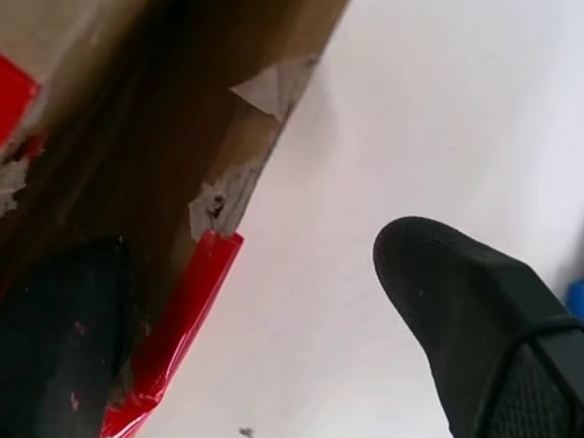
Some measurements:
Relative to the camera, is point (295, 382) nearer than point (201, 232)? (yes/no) no
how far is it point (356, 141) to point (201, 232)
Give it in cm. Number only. 7.5
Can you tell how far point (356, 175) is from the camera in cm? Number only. 15.3
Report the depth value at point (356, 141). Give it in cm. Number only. 15.2
